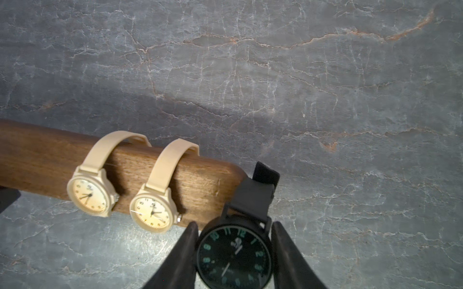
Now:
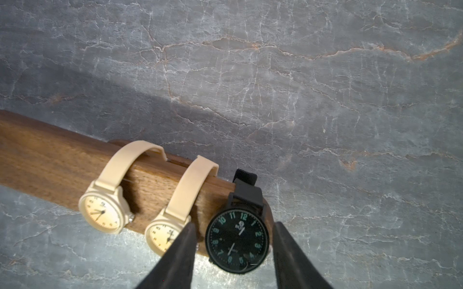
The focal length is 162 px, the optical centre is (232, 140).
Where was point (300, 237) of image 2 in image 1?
[286, 219]
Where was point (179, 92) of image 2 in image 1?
[163, 90]
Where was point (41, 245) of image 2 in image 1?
[39, 244]
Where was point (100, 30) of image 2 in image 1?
[86, 38]
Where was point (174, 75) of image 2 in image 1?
[158, 74]
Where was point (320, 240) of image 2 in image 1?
[306, 221]
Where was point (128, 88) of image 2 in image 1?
[115, 89]
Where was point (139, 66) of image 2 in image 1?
[125, 68]
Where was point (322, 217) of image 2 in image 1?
[306, 199]
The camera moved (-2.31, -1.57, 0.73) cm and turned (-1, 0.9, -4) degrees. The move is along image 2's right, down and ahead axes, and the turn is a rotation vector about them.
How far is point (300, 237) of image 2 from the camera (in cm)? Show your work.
In image 1: (286, 219)
Lens distortion: small, but non-square pixels can throw off triangulation
Estimated depth ≈ 18.4 cm
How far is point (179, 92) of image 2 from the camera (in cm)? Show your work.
In image 1: (163, 90)
Lens distortion: small
With the camera's turn undone = (163, 90) rotated by (1, -0.9, 4) degrees = (163, 82)
Shift in x = 163 - 179 = -16 px
Pixels from centre = 163 - 232 = -69 px
Depth = (focal length * move right - pixels from centre * move ahead) / shift = (162 * (-2.31) - (-69) * 0.73) / (-16) = (-374.22 - (-50.37)) / (-16) = -323.85 / (-16) = 20.2 cm
